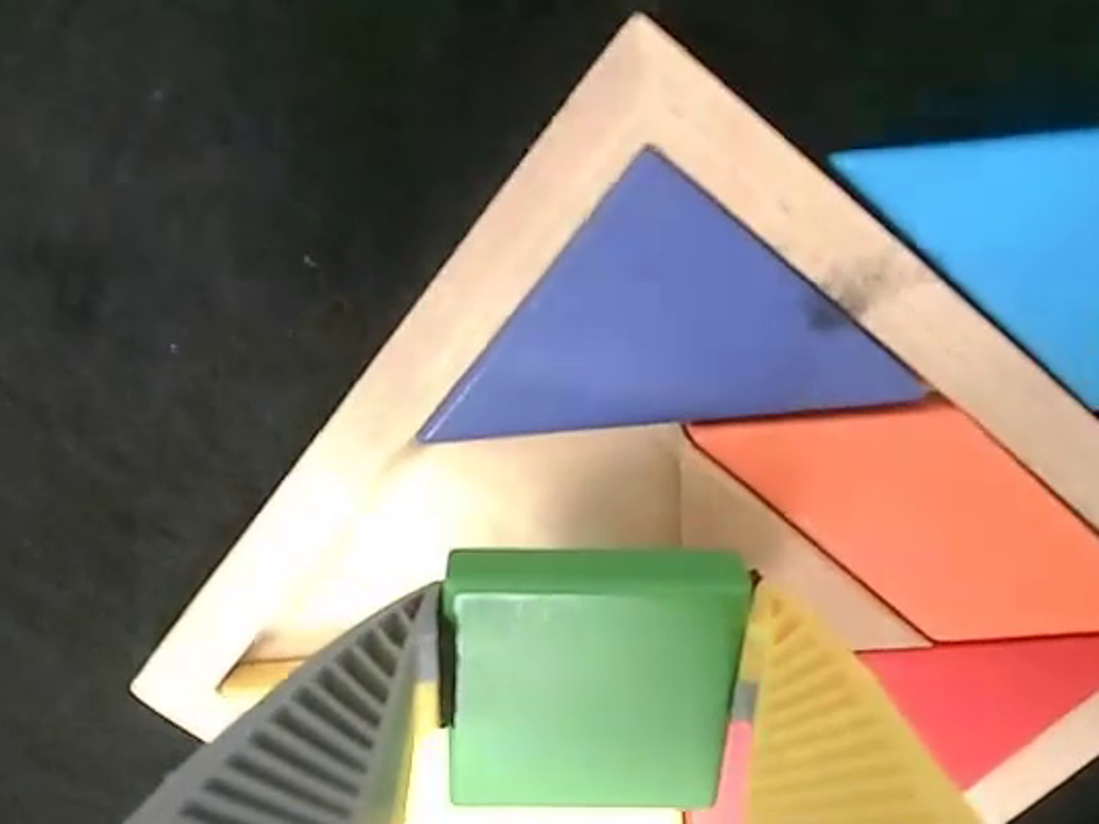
Cropping in from just one edge, from which edge, bottom or top, would the light blue triangle seen at column 1023, row 216 survive longer than the green square seen at column 597, row 655?
Options: bottom | top

bottom

Which direction, right or left, in the image should the red triangle seen at column 977, row 698 be carried to place it onto the green square seen at column 597, row 655?
Options: left | right

left

To slide the green square seen at column 597, row 655 horizontally in the image until it touches the red triangle seen at column 977, row 698, which way does the green square seen at column 597, row 655 move, left or right?
Options: left | right

right

